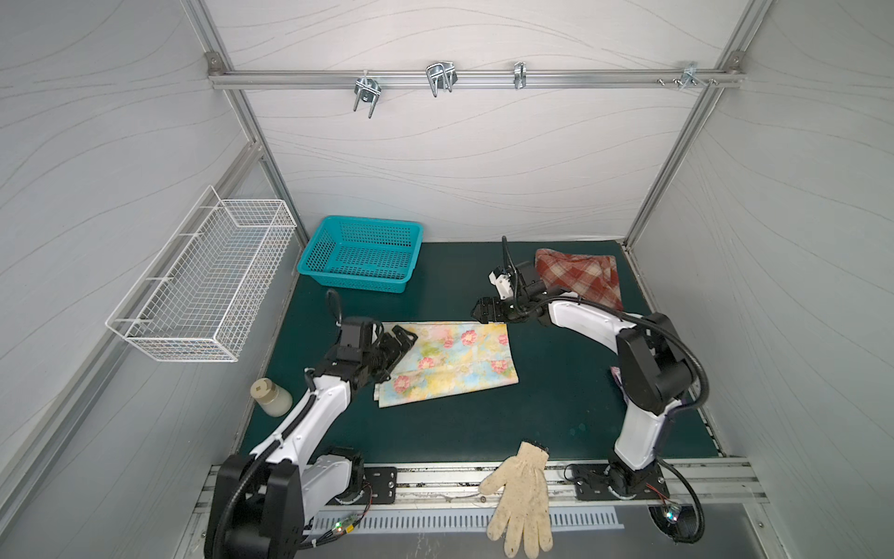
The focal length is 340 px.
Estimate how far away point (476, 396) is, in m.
0.883
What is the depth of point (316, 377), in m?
0.587
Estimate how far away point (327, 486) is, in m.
0.562
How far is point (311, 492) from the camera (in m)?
0.513
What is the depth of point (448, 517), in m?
0.719
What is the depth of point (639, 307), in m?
1.086
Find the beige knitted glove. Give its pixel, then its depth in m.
(522, 512), 0.719 m
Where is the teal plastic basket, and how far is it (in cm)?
(359, 254), 120.5 cm
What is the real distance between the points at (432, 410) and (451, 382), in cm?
8.2
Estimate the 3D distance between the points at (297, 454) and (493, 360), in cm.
57.8
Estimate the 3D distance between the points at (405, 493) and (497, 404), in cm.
28.8
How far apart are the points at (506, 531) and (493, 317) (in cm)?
44.3
